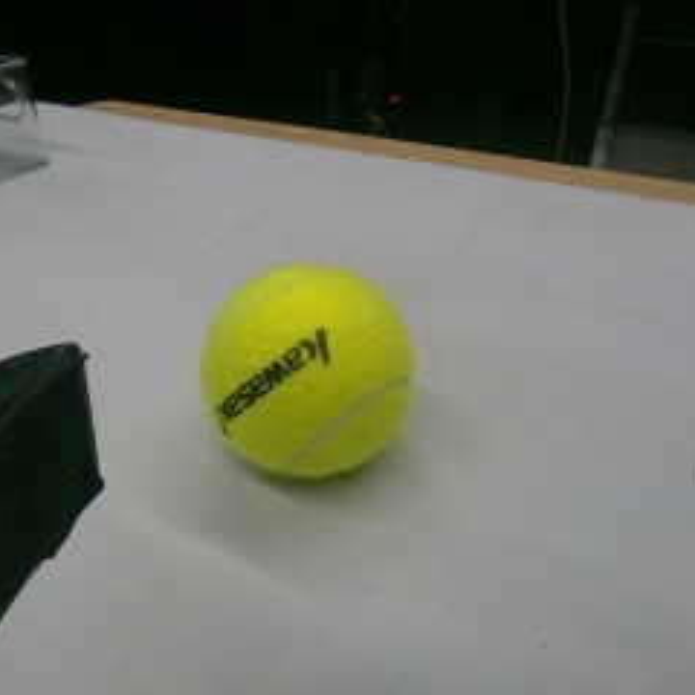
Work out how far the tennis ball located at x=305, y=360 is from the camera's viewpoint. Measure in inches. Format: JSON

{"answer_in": 6.6}

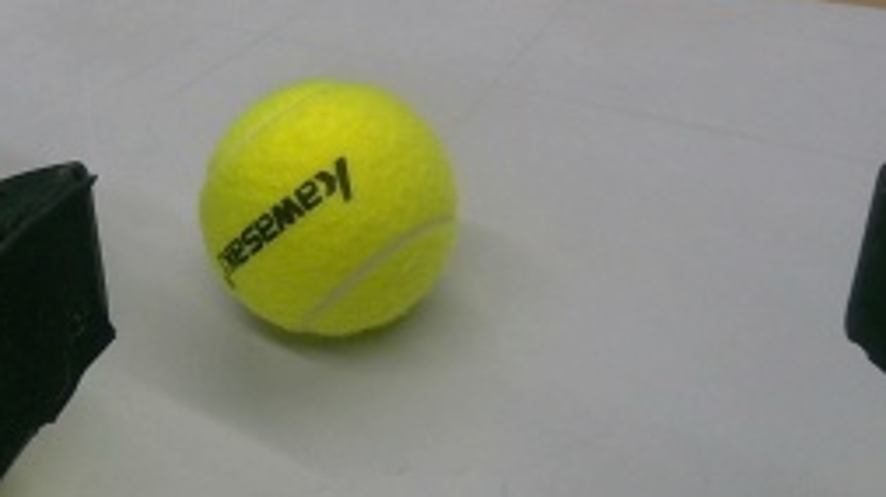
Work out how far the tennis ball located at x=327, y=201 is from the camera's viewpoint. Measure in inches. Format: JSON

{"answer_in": 6.6}

